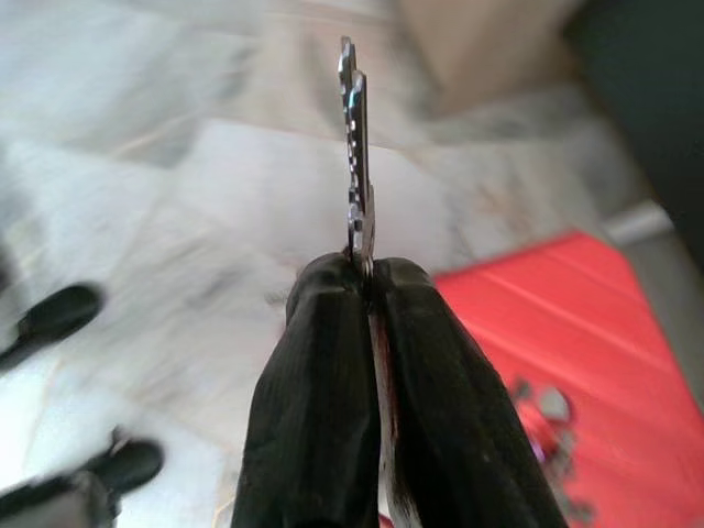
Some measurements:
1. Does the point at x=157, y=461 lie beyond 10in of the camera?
Yes.
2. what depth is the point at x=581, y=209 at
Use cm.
93.9cm.
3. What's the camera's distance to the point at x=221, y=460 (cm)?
69.6cm.
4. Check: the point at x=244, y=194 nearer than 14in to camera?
No.
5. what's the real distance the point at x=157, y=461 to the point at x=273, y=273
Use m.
0.344m.
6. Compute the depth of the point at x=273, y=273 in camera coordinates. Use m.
0.800m.
